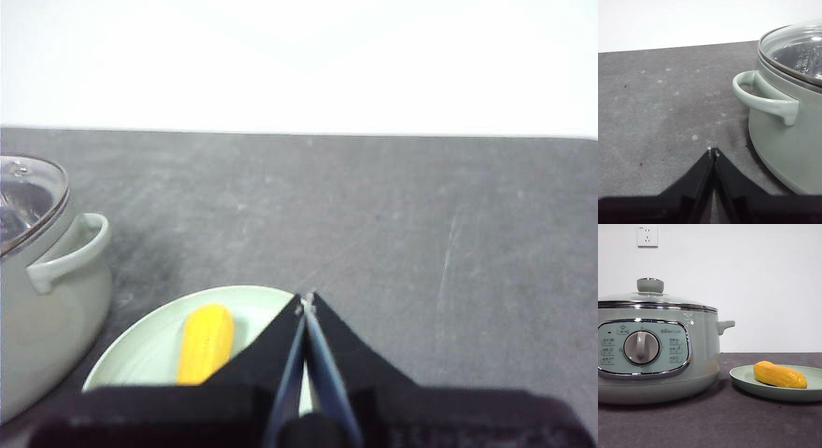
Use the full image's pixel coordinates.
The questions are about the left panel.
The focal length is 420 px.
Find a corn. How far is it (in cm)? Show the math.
Position in the image: (206, 343)
Endpoints: (181, 341), (232, 348)
Apparent size = sqrt((232 - 181)**2 + (348 - 341)**2) = 51 px
Physical size ~ 4.1 cm
Depth = focal length * physical size / apparent size = 420 * 4.1 / 51 = 33.8 cm
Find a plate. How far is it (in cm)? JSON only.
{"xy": [141, 350], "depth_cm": 36.6}
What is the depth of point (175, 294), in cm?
44.1
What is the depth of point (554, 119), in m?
0.715
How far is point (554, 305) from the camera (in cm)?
39.8
